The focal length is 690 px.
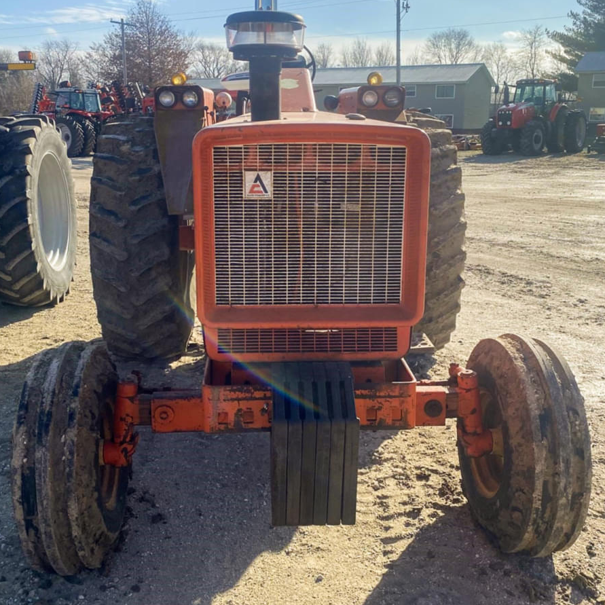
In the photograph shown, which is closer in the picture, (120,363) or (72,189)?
(120,363)

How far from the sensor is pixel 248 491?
12.0 ft

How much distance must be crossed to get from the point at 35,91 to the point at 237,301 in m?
25.4

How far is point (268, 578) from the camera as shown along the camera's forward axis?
299 cm

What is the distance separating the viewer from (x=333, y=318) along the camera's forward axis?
2.88 meters

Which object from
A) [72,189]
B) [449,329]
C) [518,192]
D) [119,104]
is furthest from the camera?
[119,104]

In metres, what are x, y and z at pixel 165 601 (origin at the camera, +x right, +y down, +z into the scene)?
(-0.56, 1.22, 2.85)

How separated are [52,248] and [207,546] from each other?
4.54 meters

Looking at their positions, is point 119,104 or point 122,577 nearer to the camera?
point 122,577

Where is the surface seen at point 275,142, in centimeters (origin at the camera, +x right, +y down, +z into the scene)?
(-11, -62, 266)

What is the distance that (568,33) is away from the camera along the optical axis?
1881 inches

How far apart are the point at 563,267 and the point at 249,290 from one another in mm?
6490

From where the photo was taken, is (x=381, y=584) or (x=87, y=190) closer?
(x=381, y=584)

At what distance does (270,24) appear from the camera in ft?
9.77

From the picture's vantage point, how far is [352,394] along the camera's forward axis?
274cm

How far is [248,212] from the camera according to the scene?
2.74m

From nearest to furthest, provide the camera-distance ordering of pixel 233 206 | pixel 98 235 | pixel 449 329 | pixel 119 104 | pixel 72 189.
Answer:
pixel 233 206
pixel 98 235
pixel 449 329
pixel 72 189
pixel 119 104

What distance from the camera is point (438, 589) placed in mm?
2913

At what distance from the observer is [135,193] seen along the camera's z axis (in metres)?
4.22

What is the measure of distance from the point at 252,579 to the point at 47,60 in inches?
3065

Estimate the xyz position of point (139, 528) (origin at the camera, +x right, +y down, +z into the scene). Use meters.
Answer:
(-0.78, 1.08, 3.30)

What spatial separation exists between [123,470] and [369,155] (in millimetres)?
1817

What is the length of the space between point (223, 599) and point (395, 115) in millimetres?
3339
